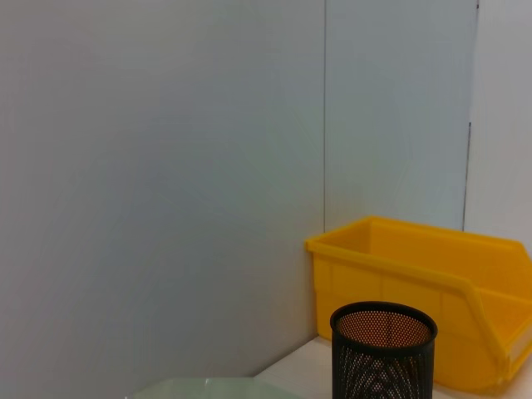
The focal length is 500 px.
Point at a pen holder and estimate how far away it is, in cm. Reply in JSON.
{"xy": [385, 352], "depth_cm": 36.6}
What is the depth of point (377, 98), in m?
0.63
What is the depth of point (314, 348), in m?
0.57
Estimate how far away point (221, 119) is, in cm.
45.1
